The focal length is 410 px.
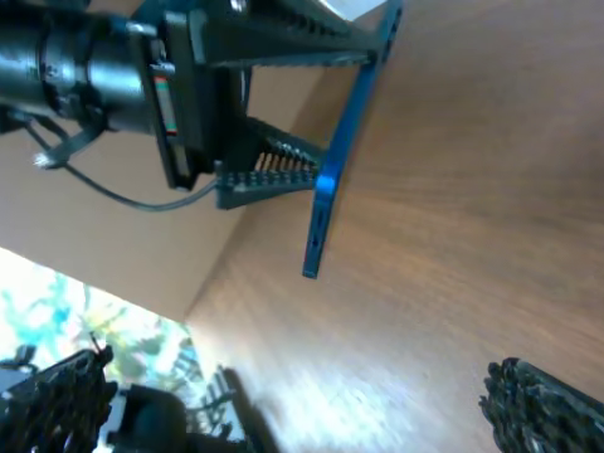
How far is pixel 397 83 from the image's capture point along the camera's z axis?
1.987 ft

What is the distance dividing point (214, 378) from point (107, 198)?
457 millimetres

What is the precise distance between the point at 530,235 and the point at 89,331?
8.452 feet

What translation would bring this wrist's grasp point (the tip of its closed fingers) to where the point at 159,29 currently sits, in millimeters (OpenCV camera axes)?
(-56, -112, 65)

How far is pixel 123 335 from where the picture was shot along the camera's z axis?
2.447m

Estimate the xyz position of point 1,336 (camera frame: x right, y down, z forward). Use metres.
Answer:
(-1.645, 0.603, 2.225)

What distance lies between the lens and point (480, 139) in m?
0.401

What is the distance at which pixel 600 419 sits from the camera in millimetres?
63

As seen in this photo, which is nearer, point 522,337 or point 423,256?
point 522,337

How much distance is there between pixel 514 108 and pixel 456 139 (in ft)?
0.211

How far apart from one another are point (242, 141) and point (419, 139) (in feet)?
0.991

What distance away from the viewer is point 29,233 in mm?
798

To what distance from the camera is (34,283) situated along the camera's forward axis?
2257 mm

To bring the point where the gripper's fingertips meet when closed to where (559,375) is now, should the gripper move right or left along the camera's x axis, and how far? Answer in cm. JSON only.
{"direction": "right", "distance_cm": 15.6}

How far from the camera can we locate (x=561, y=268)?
274 mm

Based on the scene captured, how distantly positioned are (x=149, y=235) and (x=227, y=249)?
0.552 feet

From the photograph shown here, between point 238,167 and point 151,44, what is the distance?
9.0 centimetres

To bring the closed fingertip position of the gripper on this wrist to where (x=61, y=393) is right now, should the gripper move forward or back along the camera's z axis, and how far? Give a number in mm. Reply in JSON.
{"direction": "back", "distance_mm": 17}

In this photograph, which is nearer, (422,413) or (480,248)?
(422,413)

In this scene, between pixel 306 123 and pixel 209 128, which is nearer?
pixel 209 128

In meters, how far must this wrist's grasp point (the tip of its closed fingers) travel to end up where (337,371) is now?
0.339

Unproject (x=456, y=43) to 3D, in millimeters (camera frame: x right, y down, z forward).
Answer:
(200, -237, 524)

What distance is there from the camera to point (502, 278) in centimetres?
30.8

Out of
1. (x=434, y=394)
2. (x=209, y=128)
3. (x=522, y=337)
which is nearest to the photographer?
(x=209, y=128)

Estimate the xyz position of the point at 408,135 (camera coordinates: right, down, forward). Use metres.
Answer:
(0.134, -0.115, 0.514)

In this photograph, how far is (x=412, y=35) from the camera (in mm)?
642

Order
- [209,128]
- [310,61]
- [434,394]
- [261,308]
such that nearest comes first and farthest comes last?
[310,61] → [209,128] → [434,394] → [261,308]
